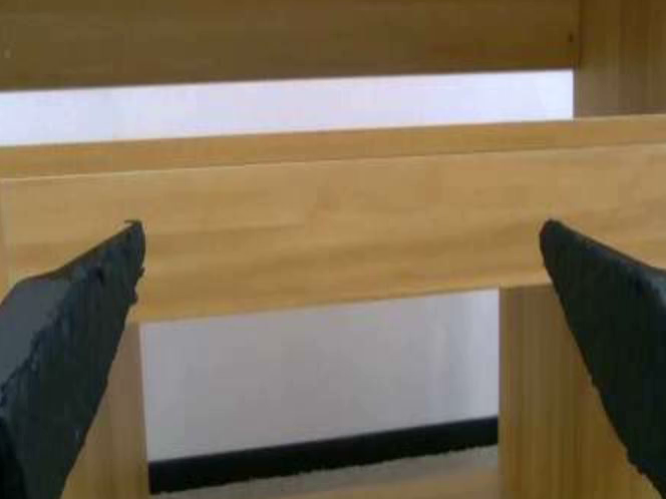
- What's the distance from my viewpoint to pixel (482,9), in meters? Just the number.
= 0.697
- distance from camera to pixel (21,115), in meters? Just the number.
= 0.862
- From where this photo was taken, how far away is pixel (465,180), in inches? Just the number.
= 14.1
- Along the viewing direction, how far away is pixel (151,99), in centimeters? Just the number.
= 89.2
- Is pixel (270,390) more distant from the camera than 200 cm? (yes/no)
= no
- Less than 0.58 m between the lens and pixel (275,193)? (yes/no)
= yes
